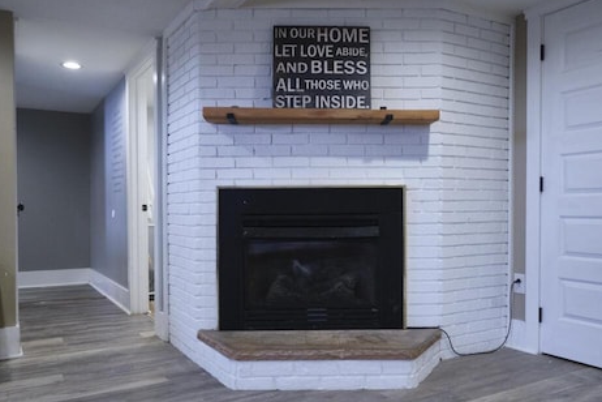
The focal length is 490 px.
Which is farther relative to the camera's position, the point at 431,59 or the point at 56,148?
the point at 56,148

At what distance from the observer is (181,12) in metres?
3.01

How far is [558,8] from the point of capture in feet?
9.38

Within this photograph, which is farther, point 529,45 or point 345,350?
point 529,45

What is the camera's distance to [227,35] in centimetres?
281

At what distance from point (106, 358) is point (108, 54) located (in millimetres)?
2245

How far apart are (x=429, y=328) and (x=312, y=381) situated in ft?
2.60

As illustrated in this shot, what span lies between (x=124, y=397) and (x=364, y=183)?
1.64 m

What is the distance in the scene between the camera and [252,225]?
2.76 metres

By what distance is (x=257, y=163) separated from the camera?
2774mm

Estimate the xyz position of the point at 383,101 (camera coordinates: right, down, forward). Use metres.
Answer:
(0.46, -0.56, 2.80)

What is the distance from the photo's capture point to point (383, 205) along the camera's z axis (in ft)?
9.11

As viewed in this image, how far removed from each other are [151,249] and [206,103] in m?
2.59

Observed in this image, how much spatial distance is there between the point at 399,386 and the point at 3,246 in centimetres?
239

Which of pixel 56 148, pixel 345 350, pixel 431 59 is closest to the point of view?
pixel 345 350

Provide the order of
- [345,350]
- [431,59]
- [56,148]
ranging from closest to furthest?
[345,350] → [431,59] → [56,148]

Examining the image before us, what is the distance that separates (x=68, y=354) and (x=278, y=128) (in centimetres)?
188

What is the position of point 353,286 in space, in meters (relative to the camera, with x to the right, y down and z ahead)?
(0.30, 0.48, 2.78)

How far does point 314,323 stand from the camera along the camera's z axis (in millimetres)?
2714

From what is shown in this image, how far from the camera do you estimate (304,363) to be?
2376mm

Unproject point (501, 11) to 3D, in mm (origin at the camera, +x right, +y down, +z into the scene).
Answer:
(1193, -1128, 3012)

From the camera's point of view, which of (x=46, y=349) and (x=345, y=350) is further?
(x=46, y=349)

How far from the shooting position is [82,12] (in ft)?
9.76
